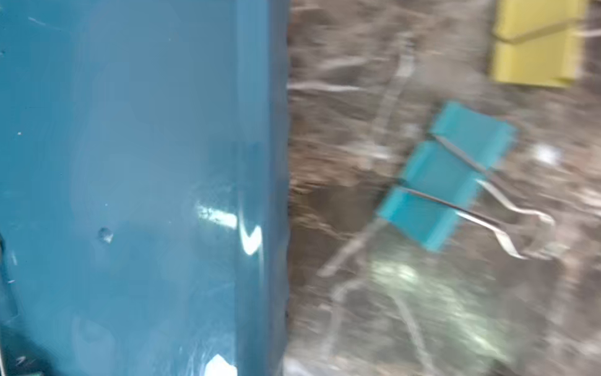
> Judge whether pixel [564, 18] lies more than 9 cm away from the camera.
Yep.
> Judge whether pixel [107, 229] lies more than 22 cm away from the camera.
Nope.
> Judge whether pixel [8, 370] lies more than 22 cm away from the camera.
Nope.
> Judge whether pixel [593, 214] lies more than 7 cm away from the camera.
Yep.
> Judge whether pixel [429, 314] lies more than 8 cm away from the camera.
Yep.
